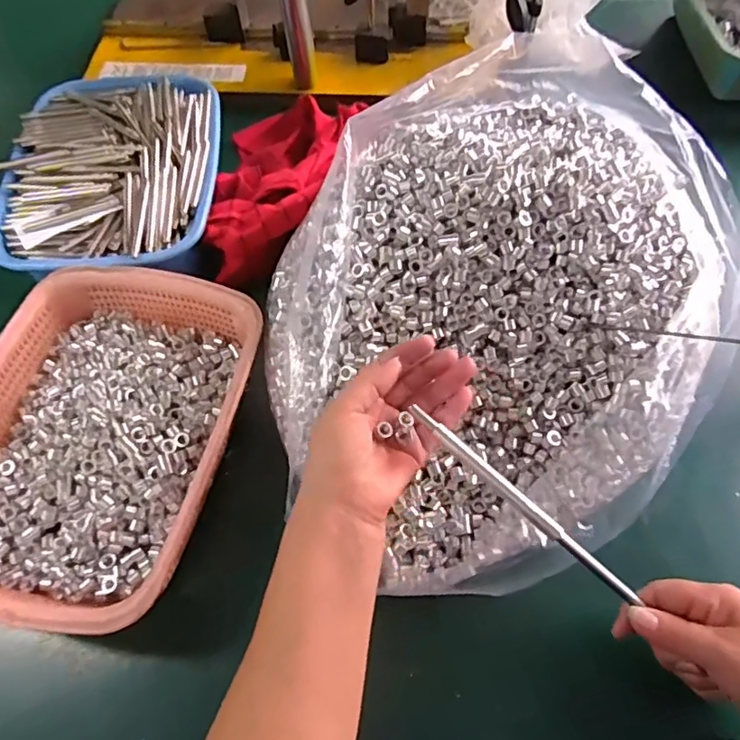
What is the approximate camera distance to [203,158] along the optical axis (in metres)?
0.591

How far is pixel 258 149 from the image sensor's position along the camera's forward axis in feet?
2.192

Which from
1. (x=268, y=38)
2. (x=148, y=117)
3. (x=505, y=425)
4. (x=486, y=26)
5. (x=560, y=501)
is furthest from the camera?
(x=268, y=38)

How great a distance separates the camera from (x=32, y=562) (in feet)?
1.418

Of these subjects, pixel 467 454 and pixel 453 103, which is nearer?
pixel 467 454

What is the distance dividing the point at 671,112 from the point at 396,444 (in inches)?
15.03

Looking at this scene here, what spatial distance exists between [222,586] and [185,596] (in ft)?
0.120

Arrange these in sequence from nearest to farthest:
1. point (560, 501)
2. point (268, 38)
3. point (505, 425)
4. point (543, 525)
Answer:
point (543, 525)
point (560, 501)
point (505, 425)
point (268, 38)

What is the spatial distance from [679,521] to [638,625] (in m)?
0.127

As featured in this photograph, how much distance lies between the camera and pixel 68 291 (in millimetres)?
524

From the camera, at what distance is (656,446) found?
43.4cm

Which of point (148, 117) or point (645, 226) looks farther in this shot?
point (148, 117)

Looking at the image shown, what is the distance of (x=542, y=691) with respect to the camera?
48.0cm

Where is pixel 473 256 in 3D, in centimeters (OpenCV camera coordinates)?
(8.7, -9.3, 46.4)

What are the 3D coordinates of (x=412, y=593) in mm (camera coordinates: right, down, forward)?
(32, 165, 400)

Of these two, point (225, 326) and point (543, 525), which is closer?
point (543, 525)

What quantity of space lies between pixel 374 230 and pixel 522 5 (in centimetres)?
34.4

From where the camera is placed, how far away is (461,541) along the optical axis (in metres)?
0.431

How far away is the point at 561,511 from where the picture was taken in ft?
1.353

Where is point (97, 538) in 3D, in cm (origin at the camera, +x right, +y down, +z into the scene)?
(-21.4, 13.4, 44.1)

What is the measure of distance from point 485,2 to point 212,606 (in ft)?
2.372

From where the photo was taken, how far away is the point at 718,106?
704 mm

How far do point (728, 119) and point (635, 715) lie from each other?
0.695 meters
